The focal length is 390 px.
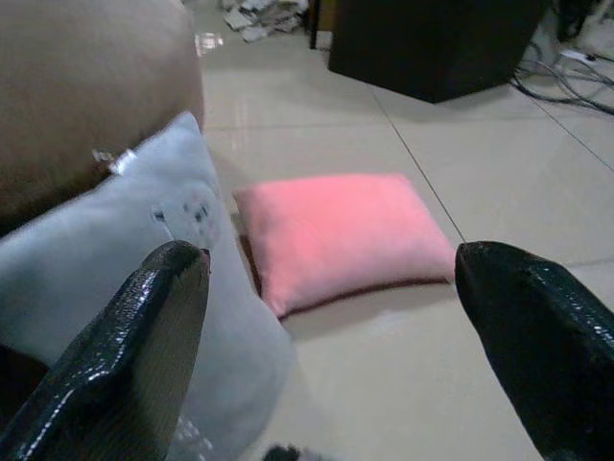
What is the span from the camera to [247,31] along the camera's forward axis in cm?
137.7

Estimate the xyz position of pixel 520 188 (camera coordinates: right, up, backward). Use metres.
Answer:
(0.491, 0.090, -0.899)

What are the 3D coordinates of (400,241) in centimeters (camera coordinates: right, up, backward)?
(15.2, -2.3, -63.8)

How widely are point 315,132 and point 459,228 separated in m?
0.421

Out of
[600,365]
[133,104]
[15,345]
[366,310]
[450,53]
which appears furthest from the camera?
[450,53]

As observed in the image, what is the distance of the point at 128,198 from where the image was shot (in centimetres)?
34.5

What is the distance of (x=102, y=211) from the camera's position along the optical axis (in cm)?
33.1

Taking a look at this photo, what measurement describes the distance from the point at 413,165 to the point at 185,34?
57.5 centimetres

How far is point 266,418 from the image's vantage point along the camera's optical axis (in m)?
0.517

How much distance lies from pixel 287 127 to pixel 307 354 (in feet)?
1.961

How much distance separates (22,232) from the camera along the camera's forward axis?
0.304 meters

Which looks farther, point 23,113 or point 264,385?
point 264,385

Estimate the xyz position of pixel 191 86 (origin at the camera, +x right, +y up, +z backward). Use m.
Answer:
(-0.160, 0.195, -0.542)

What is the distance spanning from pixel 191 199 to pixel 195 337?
291 millimetres

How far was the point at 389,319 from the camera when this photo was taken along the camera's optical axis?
64.8 centimetres

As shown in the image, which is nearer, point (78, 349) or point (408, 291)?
point (78, 349)

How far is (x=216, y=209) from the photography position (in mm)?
403

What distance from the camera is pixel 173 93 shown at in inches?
19.00

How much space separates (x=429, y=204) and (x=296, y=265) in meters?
0.386

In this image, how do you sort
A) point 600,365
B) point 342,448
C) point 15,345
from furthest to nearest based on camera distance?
point 342,448 > point 15,345 > point 600,365

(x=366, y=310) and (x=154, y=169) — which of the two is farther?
(x=366, y=310)

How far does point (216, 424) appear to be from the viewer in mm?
425

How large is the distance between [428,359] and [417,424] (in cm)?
10.0
